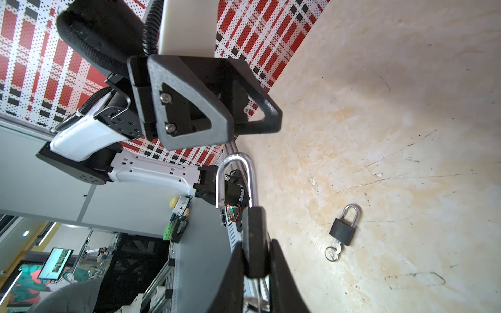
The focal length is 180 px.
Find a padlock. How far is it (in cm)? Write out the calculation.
Location: (341, 232)
Endpoints: (338, 240), (353, 204)
Size in the image = √((353 − 338)² + (240 − 204)²) = 39 px
Physical size ≈ 6.0 cm
Depth = focal length × physical size / size in the image = 180 × 6.0 / 39 = 27.7 cm
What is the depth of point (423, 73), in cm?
28.1
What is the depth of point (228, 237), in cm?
51.6
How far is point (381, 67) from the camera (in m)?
0.34
